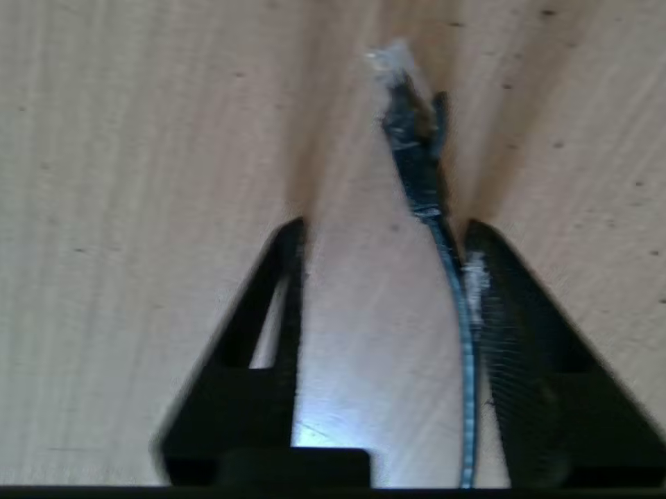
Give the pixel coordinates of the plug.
x=405, y=97
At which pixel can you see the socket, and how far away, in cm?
I can't find the socket in this picture.
